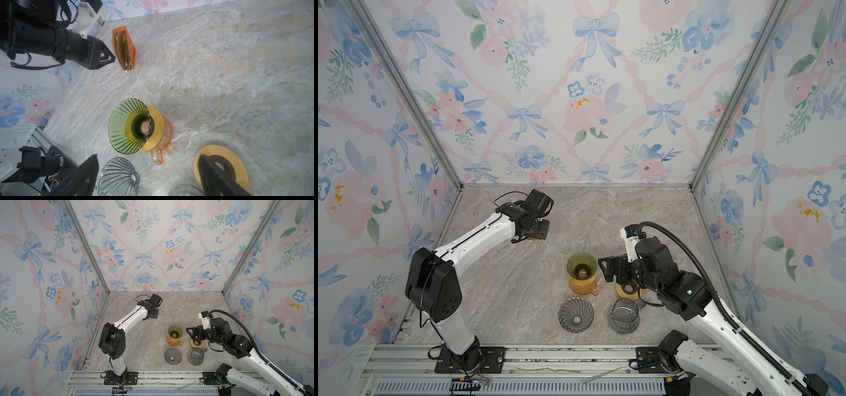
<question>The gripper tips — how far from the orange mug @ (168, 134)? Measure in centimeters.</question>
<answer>Close to 22.4 centimetres.</answer>
